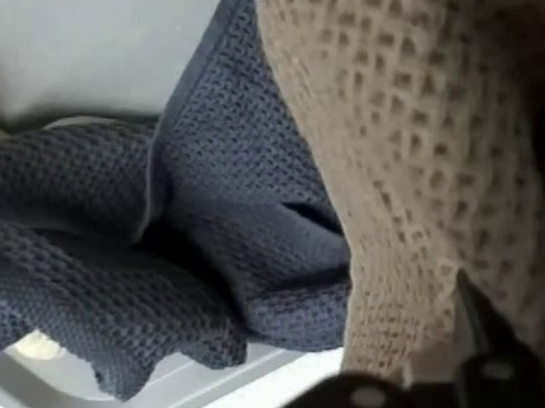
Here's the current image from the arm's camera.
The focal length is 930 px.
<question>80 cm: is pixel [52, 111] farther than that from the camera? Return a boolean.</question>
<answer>False</answer>
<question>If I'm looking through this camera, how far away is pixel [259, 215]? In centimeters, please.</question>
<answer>Its depth is about 42.7 cm.</answer>
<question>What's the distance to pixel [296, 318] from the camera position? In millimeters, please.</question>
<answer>The camera is 416 mm from pixel [296, 318].</answer>
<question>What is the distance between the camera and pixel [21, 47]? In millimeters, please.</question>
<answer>Maybe 411 mm.</answer>
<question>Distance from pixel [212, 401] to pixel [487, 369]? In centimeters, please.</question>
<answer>About 42.3 cm apart.</answer>
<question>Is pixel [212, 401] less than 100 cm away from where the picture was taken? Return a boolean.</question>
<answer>True</answer>
